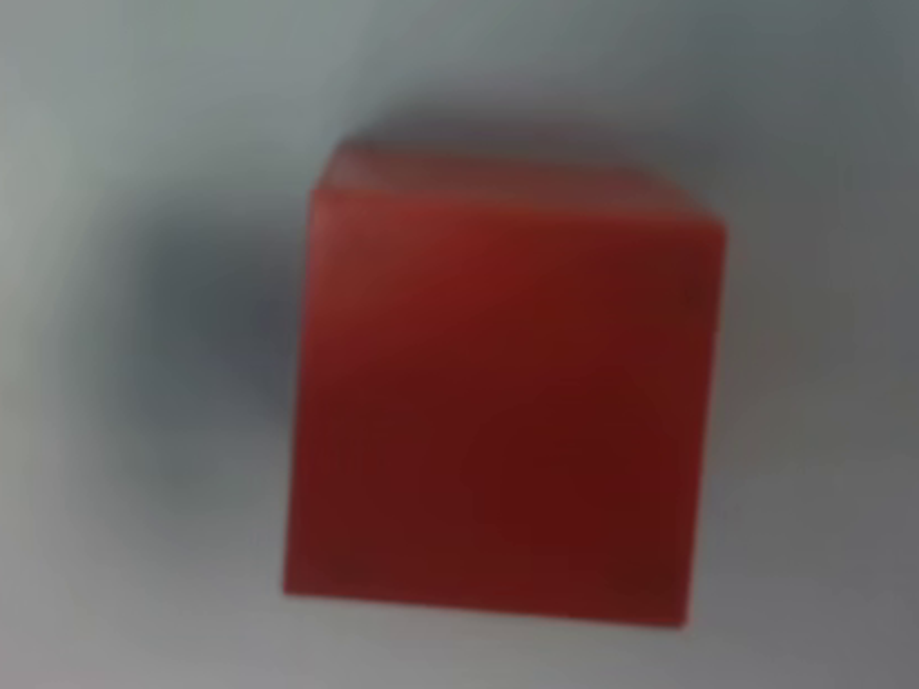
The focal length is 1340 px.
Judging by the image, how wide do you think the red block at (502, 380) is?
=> about 4.1 centimetres
